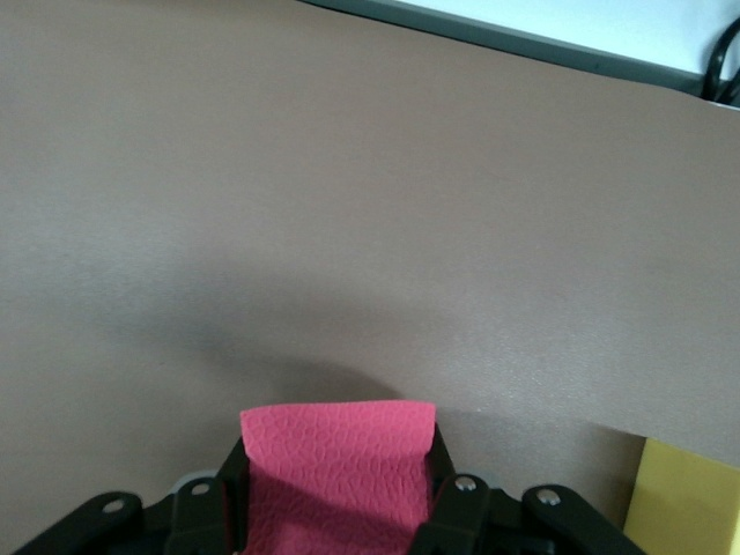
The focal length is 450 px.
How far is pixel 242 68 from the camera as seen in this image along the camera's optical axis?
0.24 m

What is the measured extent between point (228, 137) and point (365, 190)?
0.08 meters

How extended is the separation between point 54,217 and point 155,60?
0.10 m

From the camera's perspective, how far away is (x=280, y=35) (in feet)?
0.80

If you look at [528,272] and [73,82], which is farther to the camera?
[73,82]

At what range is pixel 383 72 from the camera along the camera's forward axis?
23.6cm

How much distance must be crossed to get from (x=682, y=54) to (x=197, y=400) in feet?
1.00

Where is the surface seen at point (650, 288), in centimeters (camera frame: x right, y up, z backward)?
(13.1, -0.4, -21.0)

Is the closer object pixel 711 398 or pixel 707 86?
pixel 711 398

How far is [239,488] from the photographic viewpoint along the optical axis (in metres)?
0.12

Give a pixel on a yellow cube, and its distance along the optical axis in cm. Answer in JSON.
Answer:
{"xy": [688, 498], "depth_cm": 15.8}

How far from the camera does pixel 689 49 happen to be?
23.4 cm

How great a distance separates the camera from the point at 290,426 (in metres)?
0.13

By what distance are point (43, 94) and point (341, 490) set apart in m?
0.27

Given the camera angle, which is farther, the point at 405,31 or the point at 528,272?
the point at 405,31

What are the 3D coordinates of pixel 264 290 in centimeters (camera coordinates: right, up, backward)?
(-5.4, -0.6, -22.2)

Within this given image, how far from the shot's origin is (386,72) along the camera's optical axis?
236 mm

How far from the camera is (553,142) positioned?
224 mm
